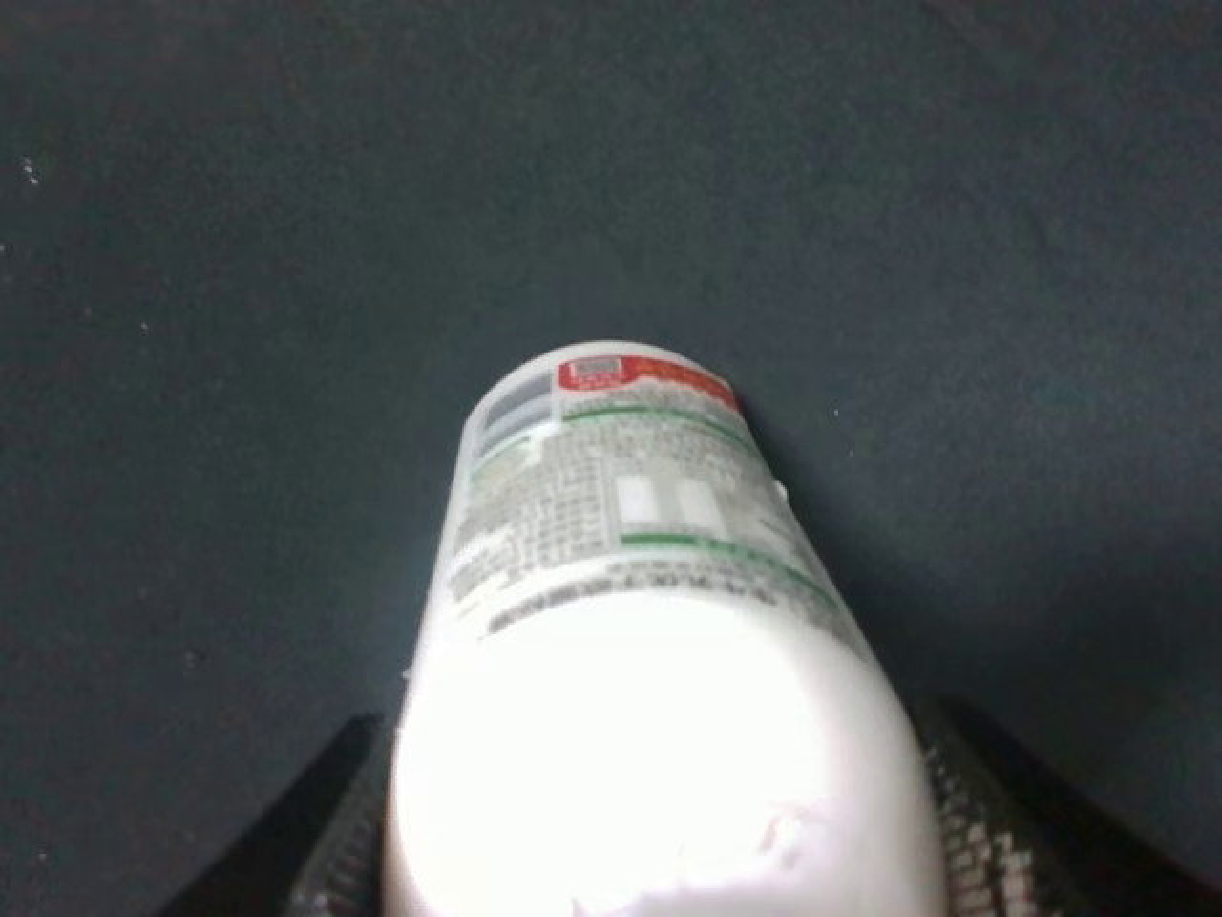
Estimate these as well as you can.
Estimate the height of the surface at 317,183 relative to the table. 0.0 in
